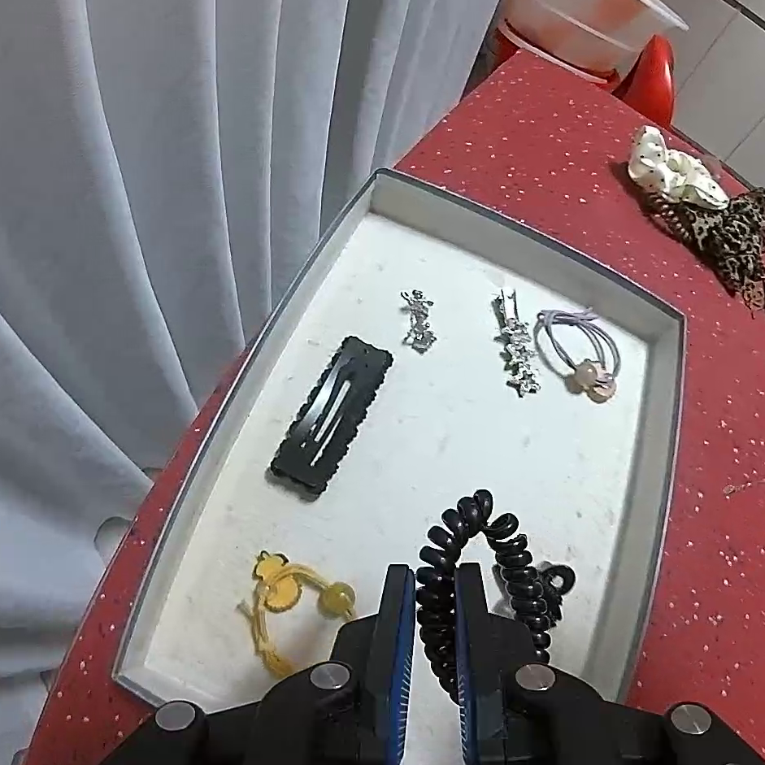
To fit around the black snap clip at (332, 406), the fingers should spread 2.8 cm.
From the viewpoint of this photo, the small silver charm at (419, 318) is 26.4 cm away.
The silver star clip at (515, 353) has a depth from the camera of 27.1 cm.
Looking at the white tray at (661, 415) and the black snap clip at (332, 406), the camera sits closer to the black snap clip.
